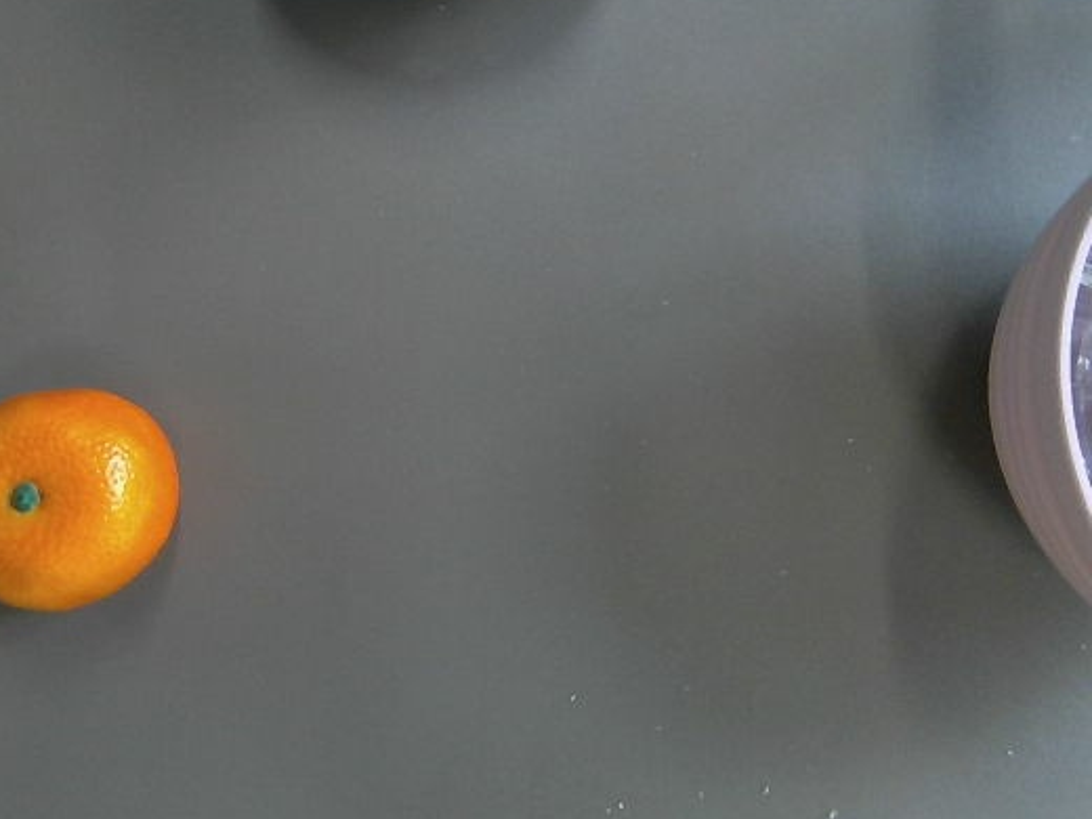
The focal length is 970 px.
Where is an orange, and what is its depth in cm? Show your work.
Pixel: (57, 490)
Endpoints: (58, 391), (58, 610)
Size in pixels = 610 - 391 = 219 px
Real size ~ 6.8 cm
Depth = focal length * real size / size in pixels = 970 * 6.8 / 219 = 30.1 cm
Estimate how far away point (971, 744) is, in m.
0.340
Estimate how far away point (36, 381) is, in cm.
35.4
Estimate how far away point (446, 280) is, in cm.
36.0
